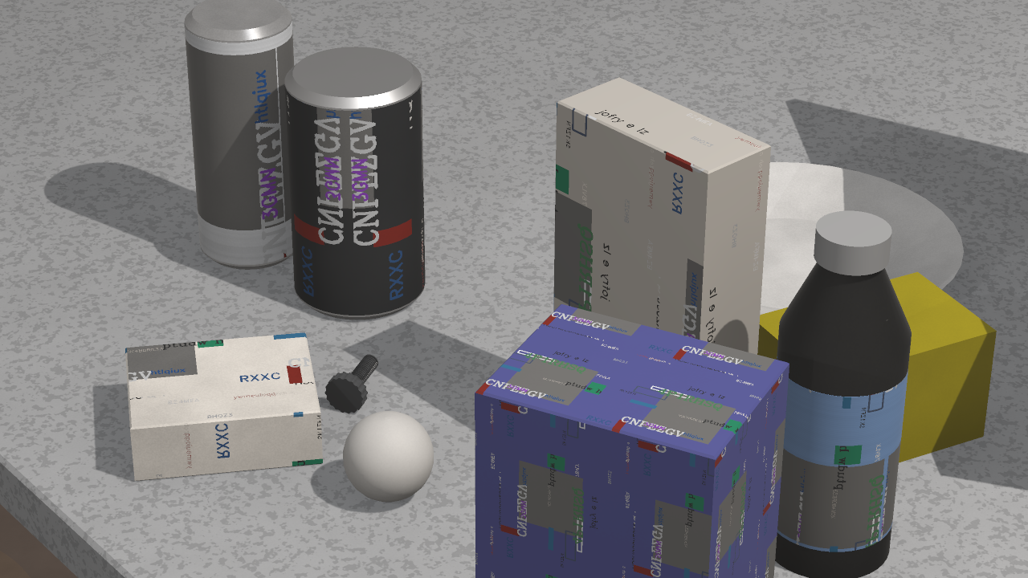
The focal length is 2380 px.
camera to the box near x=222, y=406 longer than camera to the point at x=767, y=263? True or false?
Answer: false
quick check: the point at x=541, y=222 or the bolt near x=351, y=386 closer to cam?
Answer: The bolt near x=351, y=386 is nearer.
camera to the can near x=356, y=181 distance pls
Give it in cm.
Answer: The camera is 113.6 centimetres from the can near x=356, y=181.
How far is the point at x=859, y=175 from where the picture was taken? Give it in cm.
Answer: Maybe 127.7 centimetres.
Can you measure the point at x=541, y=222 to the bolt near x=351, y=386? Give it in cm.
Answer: Roughly 20.9 centimetres.
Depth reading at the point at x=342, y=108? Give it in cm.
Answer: That's 111.7 centimetres.
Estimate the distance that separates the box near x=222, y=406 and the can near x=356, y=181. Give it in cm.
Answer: About 14.1 centimetres apart.
